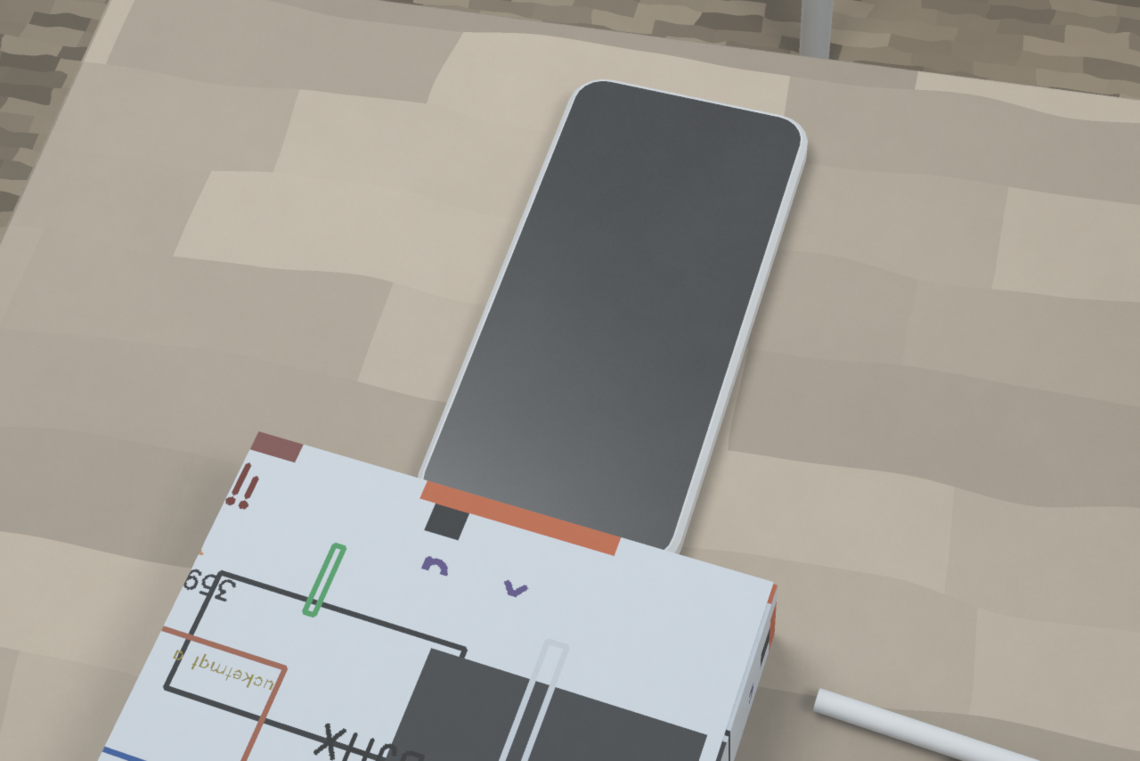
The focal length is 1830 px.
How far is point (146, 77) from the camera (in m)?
0.563
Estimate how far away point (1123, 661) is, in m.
0.448
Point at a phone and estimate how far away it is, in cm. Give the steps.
Location: (622, 312)
Opposite edges: (503, 265), (746, 343)
Size in the image = √((746 - 503)² + (343 - 265)²) = 255 px
True size ≈ 7.1 cm
Depth = focal length · true size / size in the image = 1830 · 7.1 / 255 = 51.0 cm
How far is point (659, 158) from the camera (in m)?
0.524
